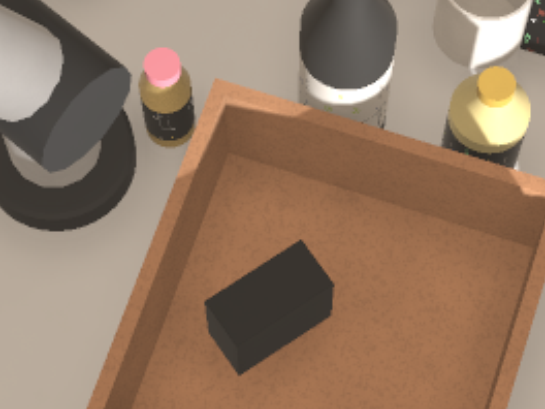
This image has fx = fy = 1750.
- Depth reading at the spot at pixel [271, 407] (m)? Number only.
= 1.44
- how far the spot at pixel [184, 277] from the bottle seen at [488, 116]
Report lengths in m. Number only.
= 0.29
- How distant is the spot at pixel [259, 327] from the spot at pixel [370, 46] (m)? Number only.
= 0.24
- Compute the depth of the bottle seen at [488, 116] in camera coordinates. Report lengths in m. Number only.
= 1.39
